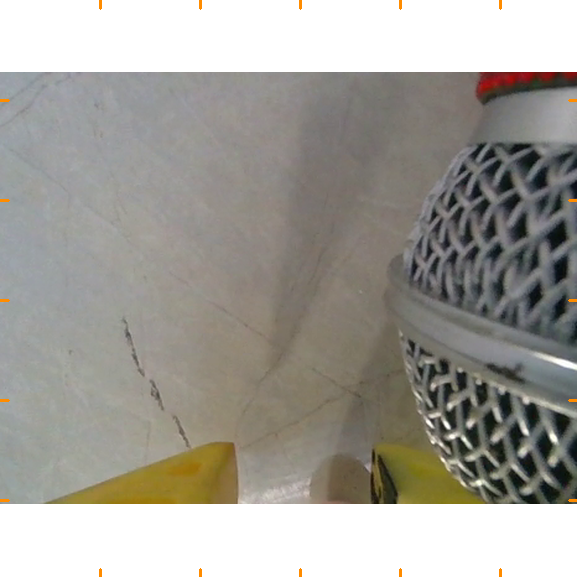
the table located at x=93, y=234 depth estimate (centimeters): 9.3
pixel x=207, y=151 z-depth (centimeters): 8.5
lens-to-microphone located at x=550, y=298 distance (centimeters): 4.5
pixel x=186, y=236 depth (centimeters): 9.0
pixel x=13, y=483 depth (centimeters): 11.4
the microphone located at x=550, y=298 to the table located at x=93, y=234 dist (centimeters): 7.9
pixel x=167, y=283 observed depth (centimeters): 9.3
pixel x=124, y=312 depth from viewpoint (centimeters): 9.7
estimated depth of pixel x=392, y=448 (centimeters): 8.5
